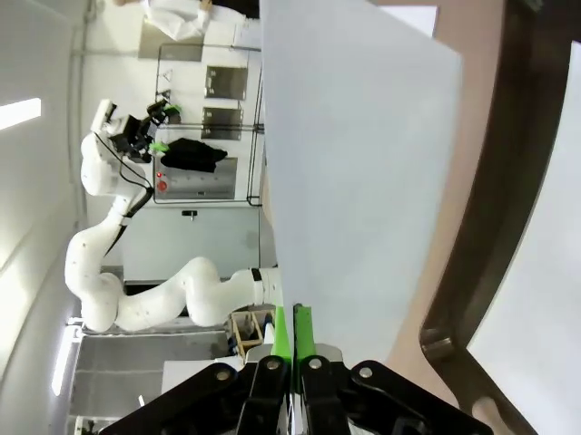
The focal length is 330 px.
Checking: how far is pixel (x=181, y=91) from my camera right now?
Approx. 4.004 meters

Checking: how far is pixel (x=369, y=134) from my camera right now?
Approx. 0.141 meters

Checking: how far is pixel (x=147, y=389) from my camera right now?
Approx. 3.349 meters

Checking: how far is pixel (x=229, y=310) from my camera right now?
Approx. 0.921 meters

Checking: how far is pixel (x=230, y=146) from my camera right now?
Approx. 4.597 meters

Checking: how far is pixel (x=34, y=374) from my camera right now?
Approx. 2.116 meters

